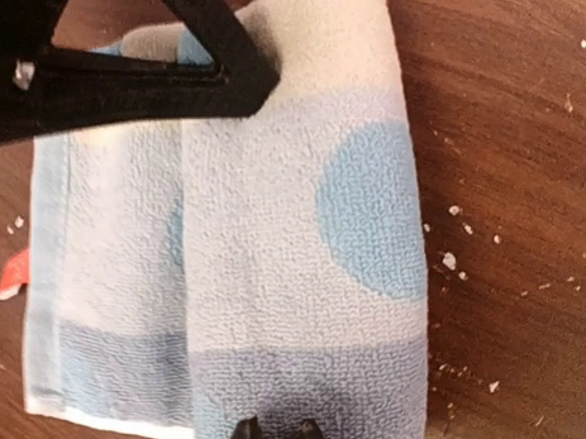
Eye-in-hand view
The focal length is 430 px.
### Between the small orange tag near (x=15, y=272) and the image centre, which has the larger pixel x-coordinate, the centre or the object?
the centre

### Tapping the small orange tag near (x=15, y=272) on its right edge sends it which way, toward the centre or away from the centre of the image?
away from the centre

